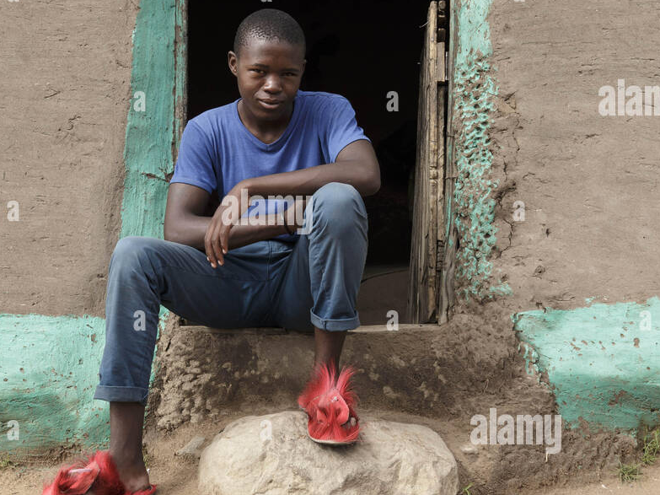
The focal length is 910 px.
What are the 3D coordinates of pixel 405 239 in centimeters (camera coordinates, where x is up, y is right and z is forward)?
(7, 63, 773)

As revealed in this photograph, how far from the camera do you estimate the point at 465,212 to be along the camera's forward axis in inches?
128

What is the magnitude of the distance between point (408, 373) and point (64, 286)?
4.00 ft

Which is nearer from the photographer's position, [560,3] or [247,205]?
[247,205]

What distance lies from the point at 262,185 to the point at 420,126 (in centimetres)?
169

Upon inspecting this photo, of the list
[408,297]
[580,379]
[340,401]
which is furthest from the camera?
[408,297]

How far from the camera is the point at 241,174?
295 centimetres

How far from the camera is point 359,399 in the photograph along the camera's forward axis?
311 centimetres

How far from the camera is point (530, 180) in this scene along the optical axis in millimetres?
3227

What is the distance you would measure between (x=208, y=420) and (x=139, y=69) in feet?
4.06

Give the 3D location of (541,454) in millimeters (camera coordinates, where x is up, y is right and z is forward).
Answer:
(-684, 695, 3049)

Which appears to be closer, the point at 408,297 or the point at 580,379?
the point at 580,379

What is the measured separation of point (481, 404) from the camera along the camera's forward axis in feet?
10.2

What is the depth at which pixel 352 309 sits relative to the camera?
8.64 ft

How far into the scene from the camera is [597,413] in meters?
3.14

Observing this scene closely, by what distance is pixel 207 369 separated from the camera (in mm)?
3051

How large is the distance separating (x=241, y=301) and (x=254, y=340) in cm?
26

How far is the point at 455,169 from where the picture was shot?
3282 mm

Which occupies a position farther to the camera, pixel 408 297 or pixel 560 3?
pixel 408 297

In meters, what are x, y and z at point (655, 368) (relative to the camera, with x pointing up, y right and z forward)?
(-0.41, 1.10, 3.15)

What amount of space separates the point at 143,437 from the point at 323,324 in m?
0.82

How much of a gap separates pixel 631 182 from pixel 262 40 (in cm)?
139

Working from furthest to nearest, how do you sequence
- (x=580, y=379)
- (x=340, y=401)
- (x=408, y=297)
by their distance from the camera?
(x=408, y=297) → (x=580, y=379) → (x=340, y=401)
